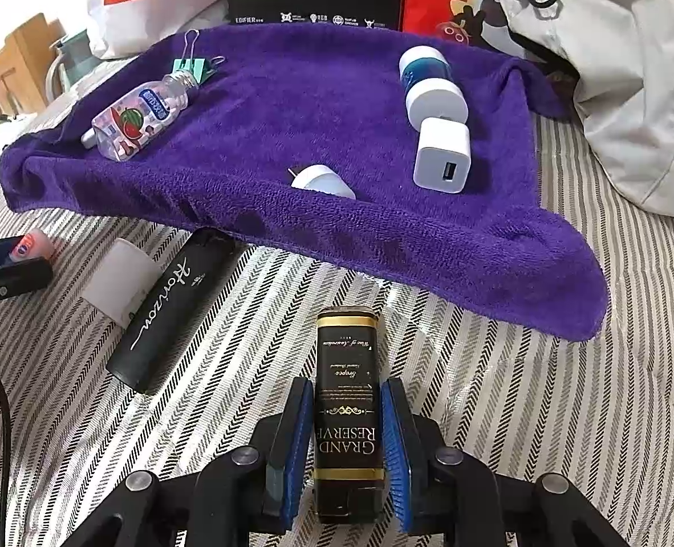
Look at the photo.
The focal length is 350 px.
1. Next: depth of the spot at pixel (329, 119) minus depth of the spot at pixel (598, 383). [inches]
about 3.7 in
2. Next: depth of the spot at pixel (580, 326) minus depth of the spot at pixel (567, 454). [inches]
about 0.9 in
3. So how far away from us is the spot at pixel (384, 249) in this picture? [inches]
about 5.1 in
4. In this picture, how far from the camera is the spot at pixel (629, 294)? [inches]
about 5.6 in
